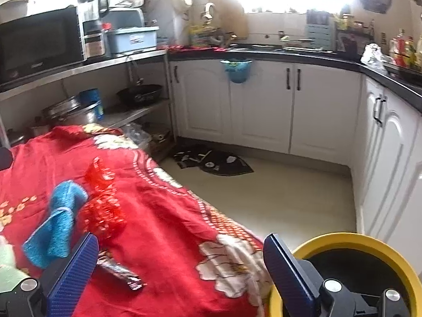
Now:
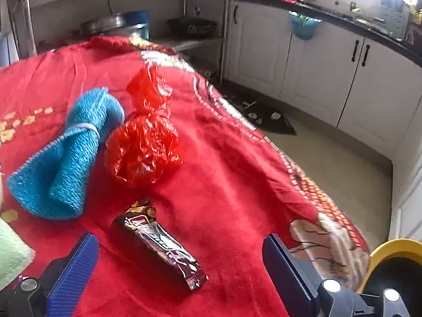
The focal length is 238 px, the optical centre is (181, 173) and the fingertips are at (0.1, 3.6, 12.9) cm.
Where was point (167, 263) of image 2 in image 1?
[120, 278]
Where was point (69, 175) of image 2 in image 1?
[58, 239]
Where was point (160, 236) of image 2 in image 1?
[115, 266]
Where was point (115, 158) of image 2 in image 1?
[83, 226]
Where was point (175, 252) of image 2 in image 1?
[124, 273]
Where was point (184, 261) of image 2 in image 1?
[130, 276]
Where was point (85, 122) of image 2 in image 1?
[61, 206]
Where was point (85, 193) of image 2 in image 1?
[69, 249]
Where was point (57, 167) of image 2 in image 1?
[49, 236]
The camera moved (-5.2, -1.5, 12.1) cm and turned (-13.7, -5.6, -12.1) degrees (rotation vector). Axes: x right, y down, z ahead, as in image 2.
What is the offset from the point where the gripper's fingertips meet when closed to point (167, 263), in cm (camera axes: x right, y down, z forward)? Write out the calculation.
Same point in image 1: (120, 278)
Lens distortion: too large to triangulate
Depth ~ 14.4 cm
Right of the camera ~ -0.8 cm
Down from the camera ~ 5.7 cm
From the fingertips = (right, down, depth) - fingertips = (-0.8, 5.7, 14.4) - (0.1, 3.6, 12.9) = (-0.9, 2.1, 1.5) cm
Between the fingers? no
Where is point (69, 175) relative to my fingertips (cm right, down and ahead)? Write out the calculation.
Same point in image 1: (58, 239)
Lens distortion: too large to triangulate
Depth ~ 17.6 cm
Right of the camera ~ -9.0 cm
Down from the camera ~ 0.1 cm
From the fingertips = (right, down, depth) - fingertips = (-9.0, 0.1, 17.6) - (0.1, 3.6, 12.9) = (-9.1, -3.5, 4.7) cm
Between the fingers? no
